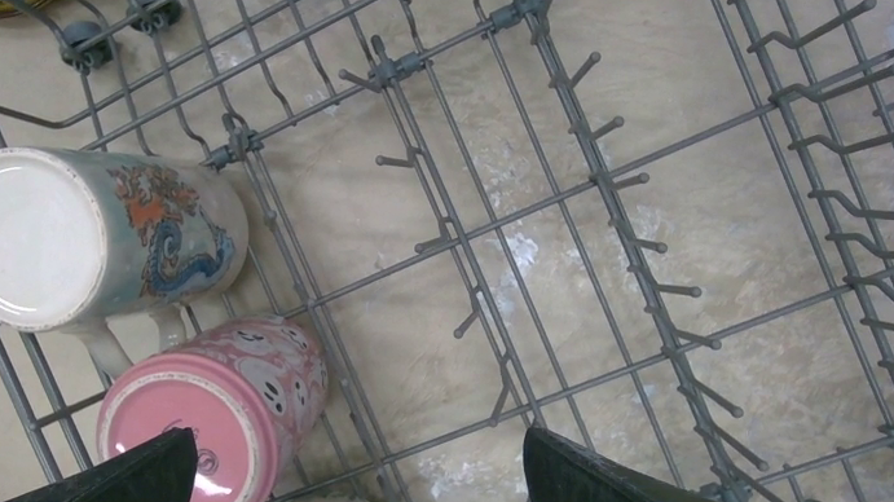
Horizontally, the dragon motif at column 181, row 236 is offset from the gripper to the left.
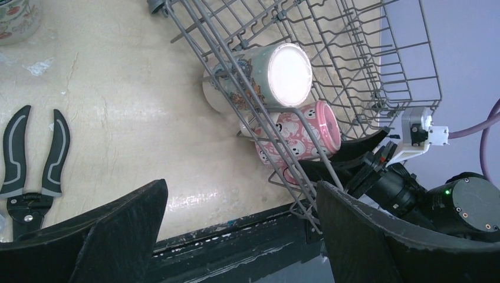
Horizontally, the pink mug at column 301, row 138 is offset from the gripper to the right.
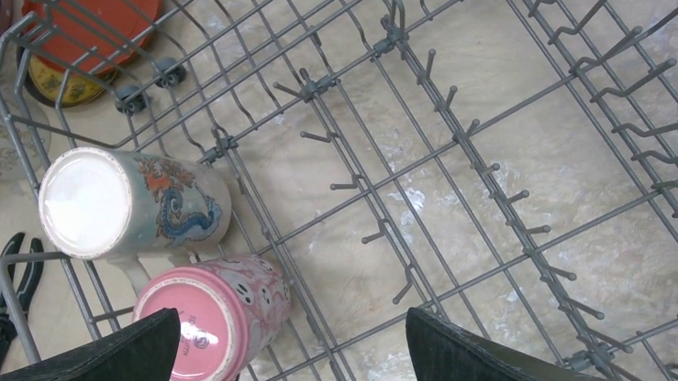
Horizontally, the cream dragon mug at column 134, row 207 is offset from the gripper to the left.
